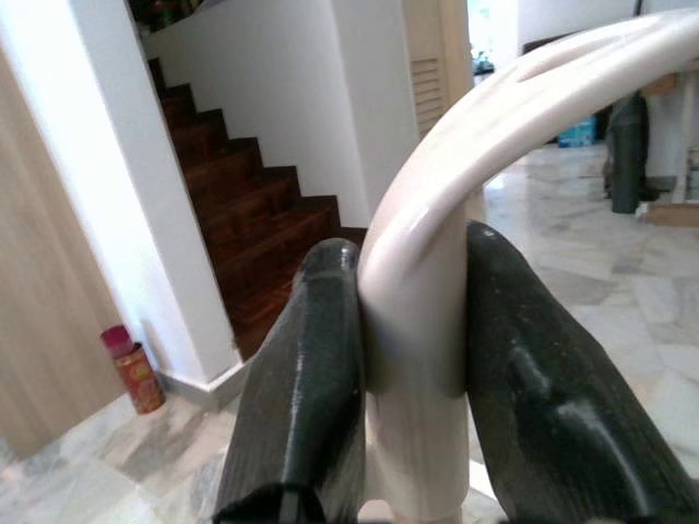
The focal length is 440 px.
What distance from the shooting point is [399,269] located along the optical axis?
0.066 meters

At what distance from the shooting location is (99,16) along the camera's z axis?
3.371 feet

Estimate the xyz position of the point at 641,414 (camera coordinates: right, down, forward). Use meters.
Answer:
(0.042, 0.023, 0.063)

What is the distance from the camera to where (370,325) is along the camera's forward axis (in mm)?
73

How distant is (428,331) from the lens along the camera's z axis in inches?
2.83

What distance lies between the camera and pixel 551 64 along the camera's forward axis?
6.5 cm

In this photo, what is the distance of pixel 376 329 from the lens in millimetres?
73

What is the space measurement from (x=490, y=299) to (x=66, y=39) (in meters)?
1.284

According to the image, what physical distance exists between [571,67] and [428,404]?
2.38 inches

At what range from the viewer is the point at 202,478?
3.672 feet

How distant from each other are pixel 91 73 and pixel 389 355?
121.0 centimetres

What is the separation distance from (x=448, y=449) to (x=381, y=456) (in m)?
0.014

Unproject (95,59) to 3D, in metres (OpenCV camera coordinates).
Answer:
(-0.592, -0.459, 1.028)

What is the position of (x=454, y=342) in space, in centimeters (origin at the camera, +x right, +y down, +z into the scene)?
(1.8, 1.5, 7.5)

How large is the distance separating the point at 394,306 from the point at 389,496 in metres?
0.053

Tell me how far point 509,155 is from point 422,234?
0.053 feet

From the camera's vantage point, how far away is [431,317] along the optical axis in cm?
7.1

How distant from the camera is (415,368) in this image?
0.251 ft
